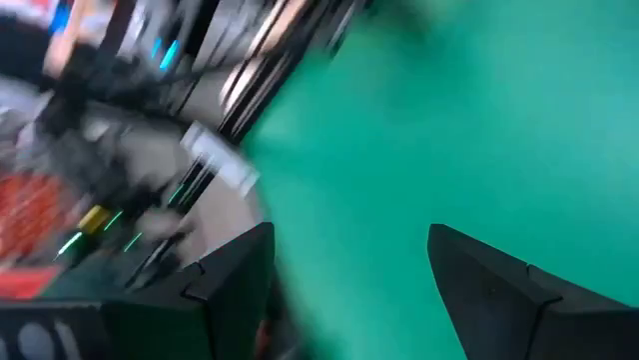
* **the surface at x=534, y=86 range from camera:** 315 mm
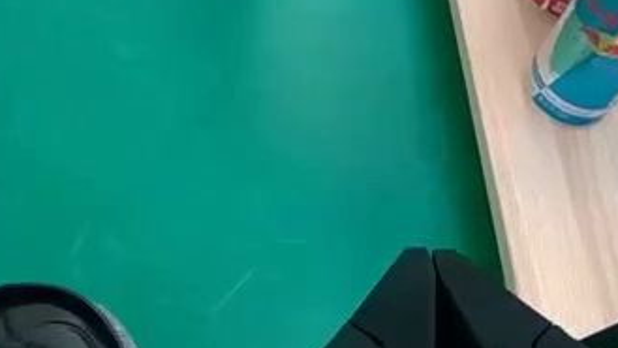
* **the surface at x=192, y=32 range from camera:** 404 mm
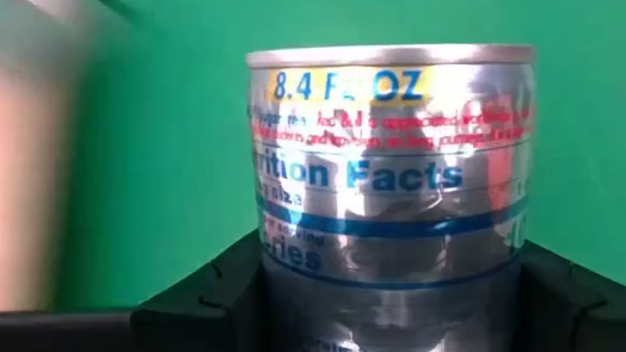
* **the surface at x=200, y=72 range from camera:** 233 mm
